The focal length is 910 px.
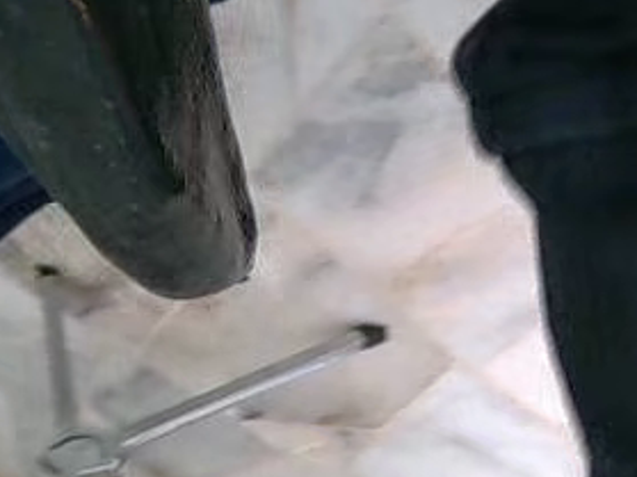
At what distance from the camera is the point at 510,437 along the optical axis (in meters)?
1.087

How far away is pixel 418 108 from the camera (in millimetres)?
936

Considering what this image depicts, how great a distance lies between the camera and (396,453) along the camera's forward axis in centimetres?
115.9

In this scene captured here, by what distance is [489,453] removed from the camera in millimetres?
1110

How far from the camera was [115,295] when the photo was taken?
1.193 meters

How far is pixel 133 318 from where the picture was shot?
3.944ft

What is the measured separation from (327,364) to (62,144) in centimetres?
96.9

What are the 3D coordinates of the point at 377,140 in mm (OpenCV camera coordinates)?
(63, -102, 966)

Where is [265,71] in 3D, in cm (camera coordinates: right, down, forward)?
(-5.2, -17.1, 97.7)

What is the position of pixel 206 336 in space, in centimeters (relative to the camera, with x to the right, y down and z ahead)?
(-14.1, 12.7, 117.4)

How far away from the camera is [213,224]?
87mm

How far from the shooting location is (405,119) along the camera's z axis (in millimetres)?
947

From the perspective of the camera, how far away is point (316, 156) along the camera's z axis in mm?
1000
